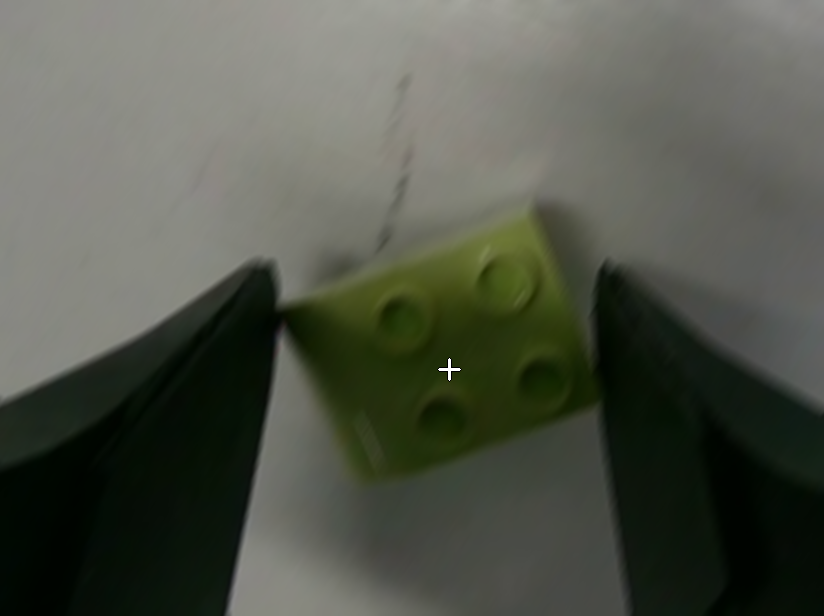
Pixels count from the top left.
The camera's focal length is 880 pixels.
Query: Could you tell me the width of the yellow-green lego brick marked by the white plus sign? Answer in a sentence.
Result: The width of the yellow-green lego brick marked by the white plus sign is 42 millimetres.
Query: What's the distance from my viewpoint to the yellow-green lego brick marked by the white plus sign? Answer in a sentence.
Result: The yellow-green lego brick marked by the white plus sign is at a depth of 132 millimetres.
